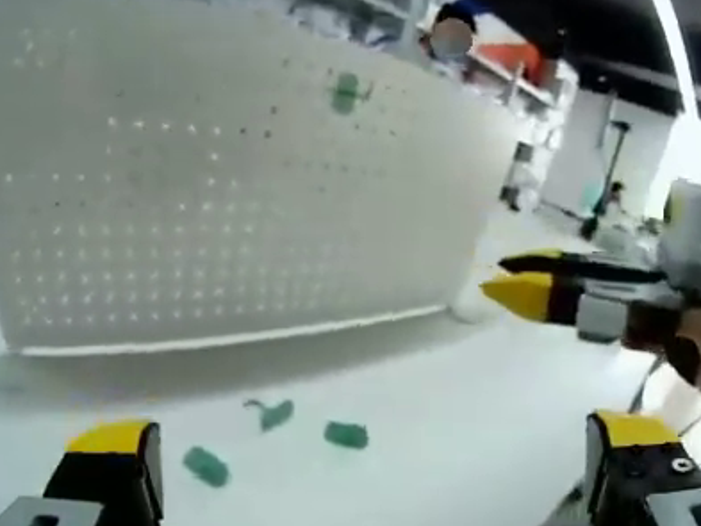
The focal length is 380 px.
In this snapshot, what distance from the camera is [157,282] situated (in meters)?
0.369

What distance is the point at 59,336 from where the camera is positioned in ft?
1.065

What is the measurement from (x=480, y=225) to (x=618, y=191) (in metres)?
4.229

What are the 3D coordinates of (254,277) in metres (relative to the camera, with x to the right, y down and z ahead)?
(-0.112, 0.017, 0.433)

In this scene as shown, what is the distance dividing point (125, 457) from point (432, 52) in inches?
72.61

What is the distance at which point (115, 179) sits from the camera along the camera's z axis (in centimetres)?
29.6

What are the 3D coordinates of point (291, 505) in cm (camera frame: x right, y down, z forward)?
(-5.3, 21.0, 27.8)

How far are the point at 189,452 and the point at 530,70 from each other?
502.6 cm

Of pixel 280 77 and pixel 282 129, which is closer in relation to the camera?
pixel 280 77

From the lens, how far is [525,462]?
1.203ft

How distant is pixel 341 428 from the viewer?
36.7 cm

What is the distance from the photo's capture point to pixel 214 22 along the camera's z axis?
274 millimetres

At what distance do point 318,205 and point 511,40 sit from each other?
174.53 inches

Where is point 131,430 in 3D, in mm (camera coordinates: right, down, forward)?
(-63, 48, 88)

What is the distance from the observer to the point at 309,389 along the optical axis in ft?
1.383

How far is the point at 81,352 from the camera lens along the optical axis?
1.136 ft

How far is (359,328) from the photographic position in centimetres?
56.3

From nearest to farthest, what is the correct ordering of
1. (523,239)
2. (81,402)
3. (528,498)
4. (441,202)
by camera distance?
1. (81,402)
2. (528,498)
3. (441,202)
4. (523,239)

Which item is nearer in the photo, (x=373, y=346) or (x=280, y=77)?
(x=280, y=77)

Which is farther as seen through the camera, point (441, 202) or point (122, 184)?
point (441, 202)

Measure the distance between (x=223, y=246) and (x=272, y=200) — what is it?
7.2 cm

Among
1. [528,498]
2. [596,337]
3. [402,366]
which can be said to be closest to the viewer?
[596,337]

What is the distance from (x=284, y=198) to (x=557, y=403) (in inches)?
18.88
